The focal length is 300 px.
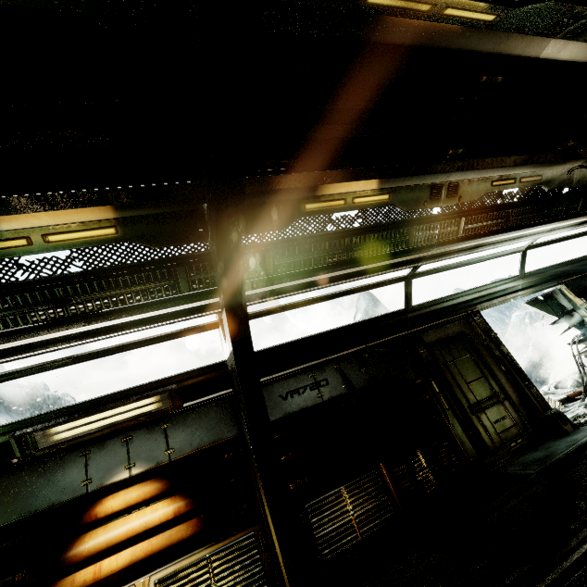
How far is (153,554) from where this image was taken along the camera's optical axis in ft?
12.7

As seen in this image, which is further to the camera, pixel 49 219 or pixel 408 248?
pixel 408 248

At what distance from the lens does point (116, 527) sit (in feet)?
12.9

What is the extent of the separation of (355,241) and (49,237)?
367 centimetres

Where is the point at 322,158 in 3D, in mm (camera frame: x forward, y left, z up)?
(3244, -321, 1480)

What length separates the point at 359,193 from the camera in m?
4.17

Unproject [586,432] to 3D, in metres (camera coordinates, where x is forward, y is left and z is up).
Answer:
(5.13, -5.07, -2.40)

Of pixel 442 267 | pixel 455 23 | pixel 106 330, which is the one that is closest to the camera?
pixel 455 23

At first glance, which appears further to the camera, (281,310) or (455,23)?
(281,310)

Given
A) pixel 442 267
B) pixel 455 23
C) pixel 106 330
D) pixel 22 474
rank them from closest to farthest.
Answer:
pixel 455 23 < pixel 106 330 < pixel 22 474 < pixel 442 267

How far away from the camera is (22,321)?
10.3 ft

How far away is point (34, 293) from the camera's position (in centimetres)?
307

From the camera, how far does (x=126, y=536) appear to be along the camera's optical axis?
3905mm

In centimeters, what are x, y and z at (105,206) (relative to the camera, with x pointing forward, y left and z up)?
(295, 188, 87)

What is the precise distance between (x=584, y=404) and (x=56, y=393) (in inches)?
2338

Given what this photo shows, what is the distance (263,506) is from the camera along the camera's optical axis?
4.28m

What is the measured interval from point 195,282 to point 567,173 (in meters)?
7.36

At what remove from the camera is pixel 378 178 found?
13.5 ft

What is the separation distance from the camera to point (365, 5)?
2.26m

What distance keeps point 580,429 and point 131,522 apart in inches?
299

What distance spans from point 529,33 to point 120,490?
733 centimetres

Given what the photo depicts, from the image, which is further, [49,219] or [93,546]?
[93,546]

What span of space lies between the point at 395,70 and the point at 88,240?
11.5 feet
